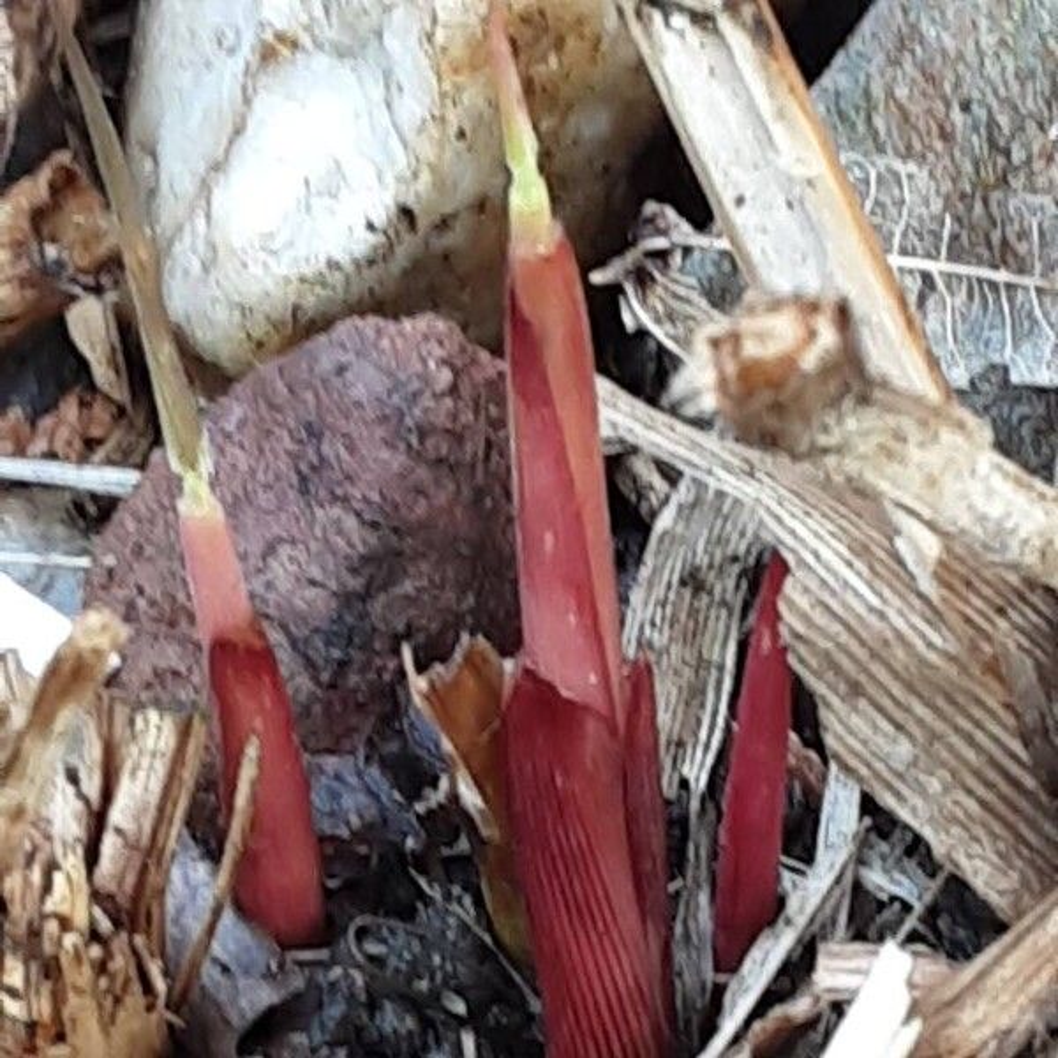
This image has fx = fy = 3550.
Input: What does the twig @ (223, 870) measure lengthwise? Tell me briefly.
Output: 0.7 in, roughly.
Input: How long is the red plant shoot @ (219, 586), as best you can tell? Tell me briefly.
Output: Maybe 2.5 in.
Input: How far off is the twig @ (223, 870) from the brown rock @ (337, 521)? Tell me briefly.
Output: approx 1.5 in
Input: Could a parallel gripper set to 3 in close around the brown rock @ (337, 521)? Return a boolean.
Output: True
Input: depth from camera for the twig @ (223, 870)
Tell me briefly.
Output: Close to 9.5 in.
